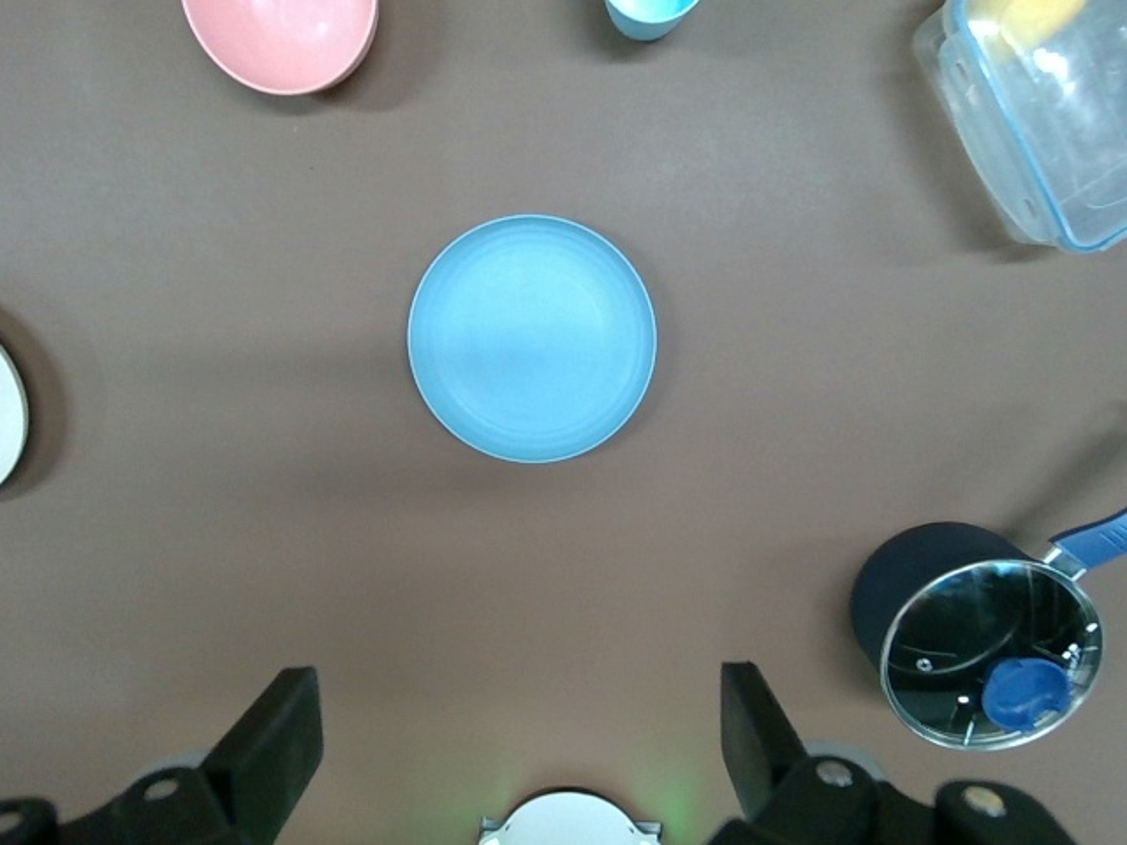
> Edge to edge, how wide is the light blue plate?
[A] 8.1 in [B] 75.1 in [C] 17.0 in [D] 35.7 in
[A]
> Where along the depth axis is the light blue plate, counting from the camera?
[A] 22.3 in [B] 13.6 in
[A]
